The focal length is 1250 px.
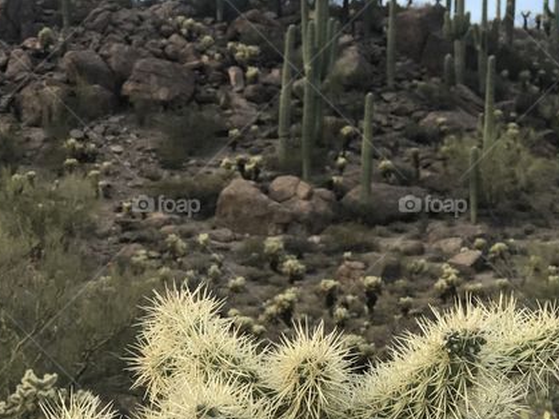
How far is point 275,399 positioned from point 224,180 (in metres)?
23.6

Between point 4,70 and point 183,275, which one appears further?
point 4,70

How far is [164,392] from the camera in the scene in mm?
4482

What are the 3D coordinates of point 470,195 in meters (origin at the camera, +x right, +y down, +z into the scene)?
(4.13, -0.31, 26.82)

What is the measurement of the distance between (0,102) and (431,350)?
93.5ft

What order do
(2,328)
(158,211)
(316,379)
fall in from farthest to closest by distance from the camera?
(158,211) → (2,328) → (316,379)

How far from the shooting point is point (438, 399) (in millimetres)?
3716

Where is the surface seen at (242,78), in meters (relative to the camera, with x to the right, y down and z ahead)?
(-0.93, -3.34, 32.26)

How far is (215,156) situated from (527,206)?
7302 mm

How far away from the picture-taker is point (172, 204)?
86.5ft

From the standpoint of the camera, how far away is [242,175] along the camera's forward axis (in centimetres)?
2784

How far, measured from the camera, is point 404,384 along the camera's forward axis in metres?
3.80

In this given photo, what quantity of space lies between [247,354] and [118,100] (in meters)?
28.1

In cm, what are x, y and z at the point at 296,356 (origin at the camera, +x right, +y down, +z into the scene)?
(5, 46, 388)

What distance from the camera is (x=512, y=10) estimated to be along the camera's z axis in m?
36.0

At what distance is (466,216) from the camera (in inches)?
1047

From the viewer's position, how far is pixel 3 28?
3415 centimetres

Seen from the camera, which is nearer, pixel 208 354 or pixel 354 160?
pixel 208 354

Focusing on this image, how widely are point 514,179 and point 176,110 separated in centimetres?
864

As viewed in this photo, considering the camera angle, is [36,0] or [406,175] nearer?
[406,175]

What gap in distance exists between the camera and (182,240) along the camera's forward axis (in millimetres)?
23945

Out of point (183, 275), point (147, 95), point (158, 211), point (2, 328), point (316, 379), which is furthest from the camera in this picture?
point (147, 95)

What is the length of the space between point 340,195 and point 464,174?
9.82 feet
